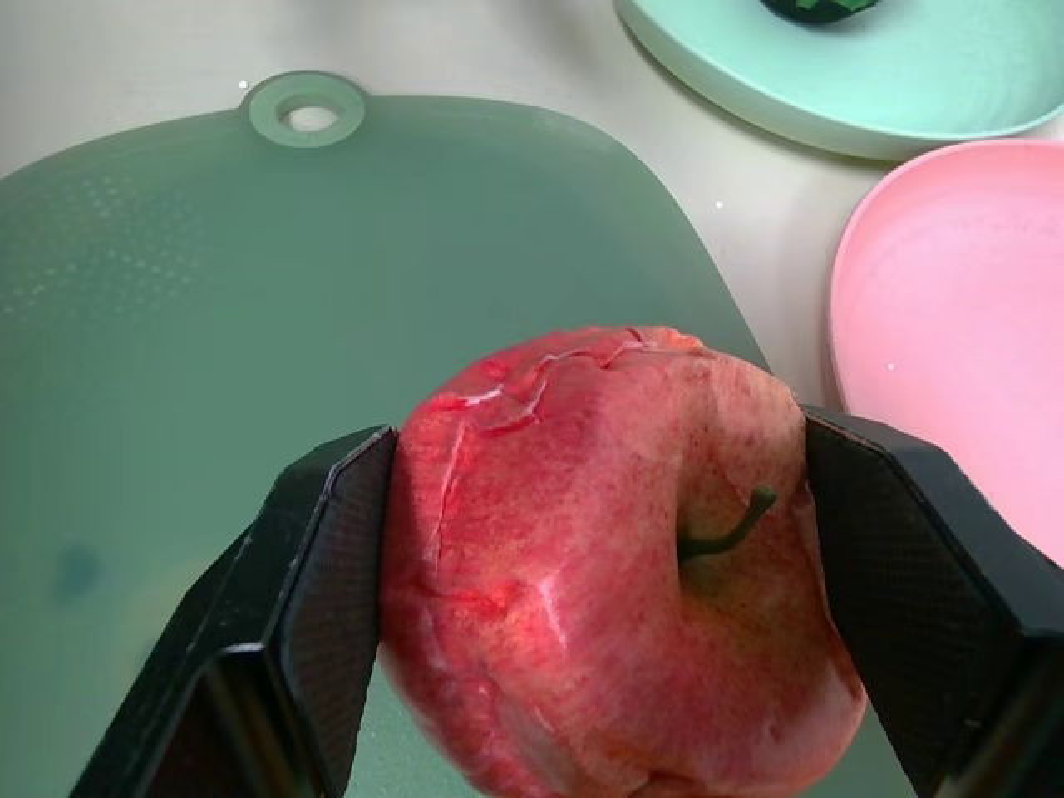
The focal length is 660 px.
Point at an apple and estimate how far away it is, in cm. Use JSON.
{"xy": [607, 627], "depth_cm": 6.9}
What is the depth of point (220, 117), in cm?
20.9
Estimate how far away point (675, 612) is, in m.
0.08
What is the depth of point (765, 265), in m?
0.21
